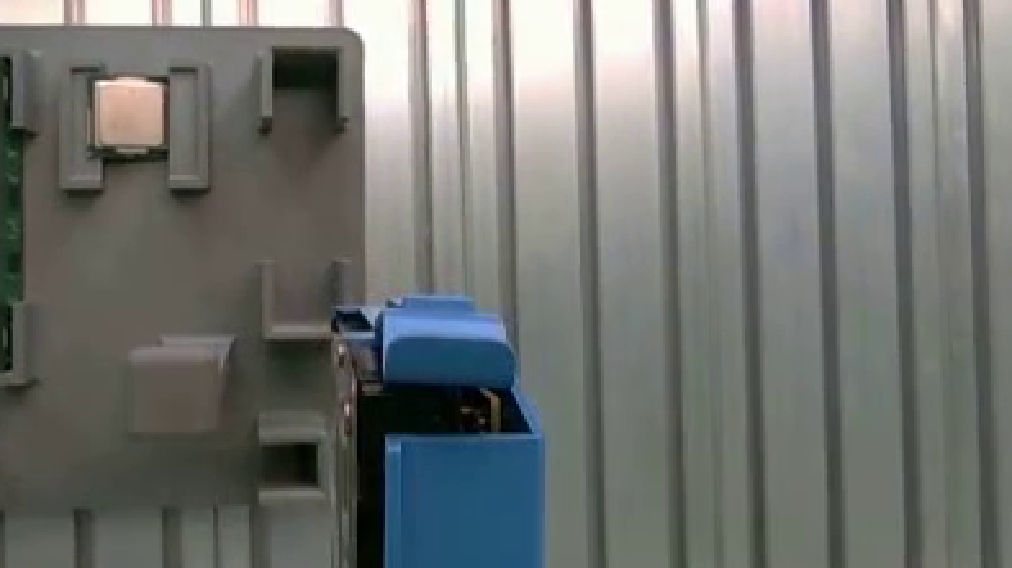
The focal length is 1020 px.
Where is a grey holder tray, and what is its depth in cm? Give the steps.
Location: (132, 201)
Endpoints: (129, 29), (129, 505)
Apparent size = 505 - 29 = 476 px
True size: about 21.4 cm
Distance = focal length * true size / apparent size = 1020 * 21.4 / 476 = 45.9 cm
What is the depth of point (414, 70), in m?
0.48
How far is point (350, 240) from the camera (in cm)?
46.7
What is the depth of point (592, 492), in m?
0.48
